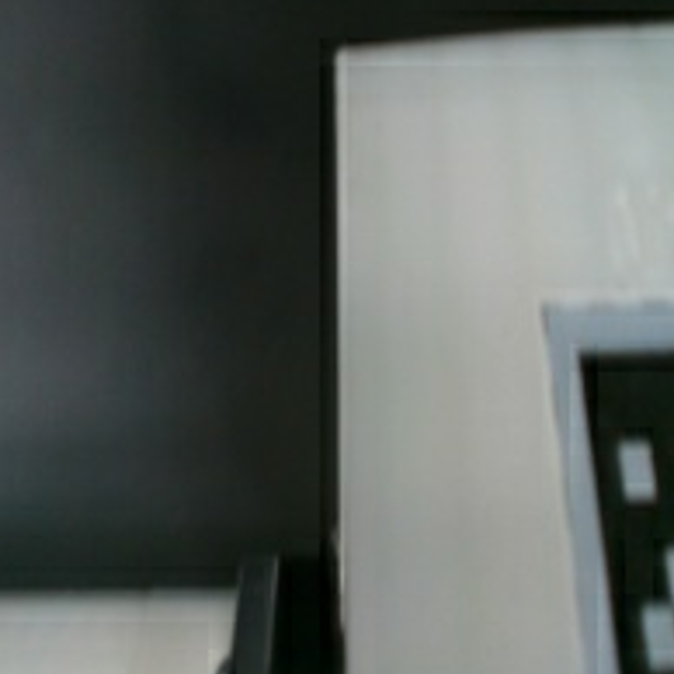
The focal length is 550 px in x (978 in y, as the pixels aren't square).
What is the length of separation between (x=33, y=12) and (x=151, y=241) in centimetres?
3.4

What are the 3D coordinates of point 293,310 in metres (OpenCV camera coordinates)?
(-0.010, -0.003, 0.129)

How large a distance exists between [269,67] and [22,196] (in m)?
0.056

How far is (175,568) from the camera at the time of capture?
0.579 ft

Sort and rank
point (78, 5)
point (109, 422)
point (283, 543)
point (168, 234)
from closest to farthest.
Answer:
point (78, 5), point (168, 234), point (109, 422), point (283, 543)

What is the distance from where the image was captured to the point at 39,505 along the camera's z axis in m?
0.160

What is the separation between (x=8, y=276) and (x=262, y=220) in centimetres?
5.9

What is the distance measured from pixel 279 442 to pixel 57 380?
0.188ft

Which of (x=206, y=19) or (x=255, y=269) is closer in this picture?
(x=206, y=19)

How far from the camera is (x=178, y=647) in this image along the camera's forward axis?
18.4cm

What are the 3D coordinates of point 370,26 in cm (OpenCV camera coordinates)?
(0.6, -3.2, 10.0)

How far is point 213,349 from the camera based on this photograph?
0.134 m

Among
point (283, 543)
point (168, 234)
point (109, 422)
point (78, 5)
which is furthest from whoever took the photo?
point (283, 543)

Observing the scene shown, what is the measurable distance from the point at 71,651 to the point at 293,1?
0.490 ft

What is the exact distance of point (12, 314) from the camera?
128 mm

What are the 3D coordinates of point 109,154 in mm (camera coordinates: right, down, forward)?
(-46, -21, 111)

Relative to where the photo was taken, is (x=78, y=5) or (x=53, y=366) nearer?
(x=78, y=5)

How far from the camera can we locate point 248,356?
0.136 meters

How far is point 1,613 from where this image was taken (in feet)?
0.605

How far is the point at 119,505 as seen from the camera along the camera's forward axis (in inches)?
6.31

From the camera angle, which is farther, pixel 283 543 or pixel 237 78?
pixel 283 543

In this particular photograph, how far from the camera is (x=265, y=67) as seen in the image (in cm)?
10.4

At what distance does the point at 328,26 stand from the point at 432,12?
1.9 centimetres
